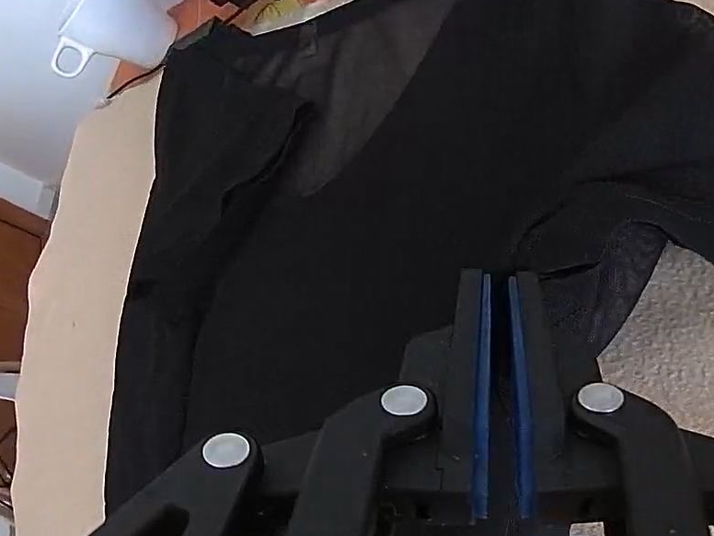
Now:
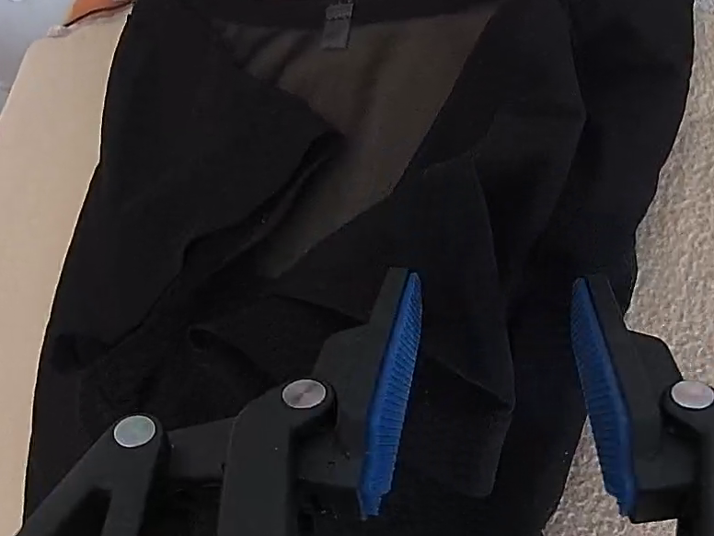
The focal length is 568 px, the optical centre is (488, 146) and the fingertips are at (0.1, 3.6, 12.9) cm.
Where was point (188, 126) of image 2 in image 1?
[221, 132]
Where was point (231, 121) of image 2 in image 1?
[249, 118]
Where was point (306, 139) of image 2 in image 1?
[293, 109]
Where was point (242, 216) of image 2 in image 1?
[262, 173]
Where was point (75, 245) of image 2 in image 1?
[142, 241]
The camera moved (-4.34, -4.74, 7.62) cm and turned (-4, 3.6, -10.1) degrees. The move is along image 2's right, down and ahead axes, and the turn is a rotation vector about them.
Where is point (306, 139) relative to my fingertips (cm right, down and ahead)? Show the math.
Match in image 1: (293, 109)
Lens distortion: small
Corrected for the turn = (293, 109) rotated by (4, -3.6, 10.1) degrees = (264, 30)
Parallax in y = 30 − 139 = -109 px
Pixels from centre = 30 − 146 = -116 px
Depth = (focal length × move down − pixels from centre × move ahead) ÷ parallax = (568 × (-4.74) − (-116) × 7.62) ÷ (-109) = (-2692.32 − (-883.92)) ÷ (-109) = -1808.4 ÷ (-109) = 16.6 cm
Right of the camera ≈ -5.5 cm
Down from the camera ≈ -0.2 cm
Offset = (right, down, depth) − fingertips = (-5.5, -0.2, 16.6) − (0.1, 3.6, 12.9) = (-5.6, -3.8, 3.7) cm
If I closed now, would that point be between the fingertips? no
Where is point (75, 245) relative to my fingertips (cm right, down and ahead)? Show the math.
Match in image 1: (142, 241)
Lens distortion: too large to triangulate
Estimated depth ≈ 19.6 cm
Right of the camera ≈ -17.9 cm
Down from the camera ≈ 4.3 cm
Offset = (right, down, depth) − fingertips = (-17.9, 4.3, 19.6) − (0.1, 3.6, 12.9) = (-18.0, 0.7, 6.7) cm
If I closed now, would that point be between the fingertips? no
